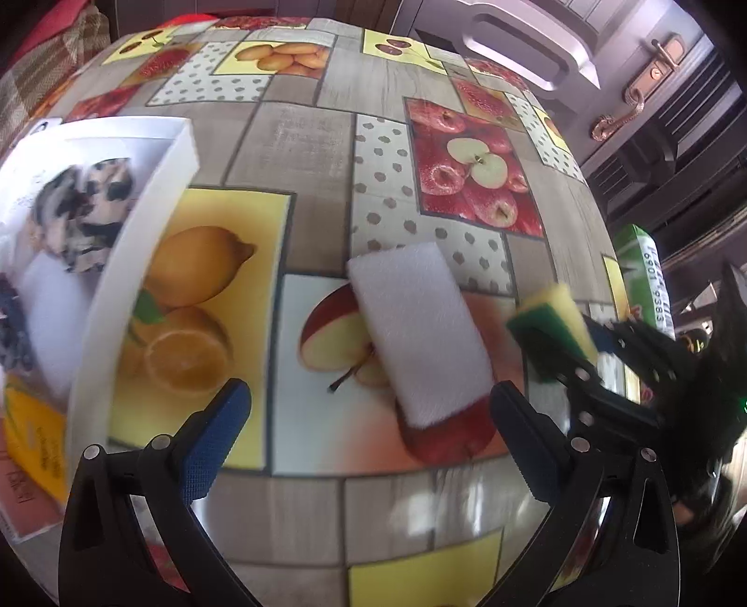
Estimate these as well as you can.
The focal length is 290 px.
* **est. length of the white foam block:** 89 mm
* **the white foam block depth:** 134 mm
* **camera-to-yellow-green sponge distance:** 139 mm
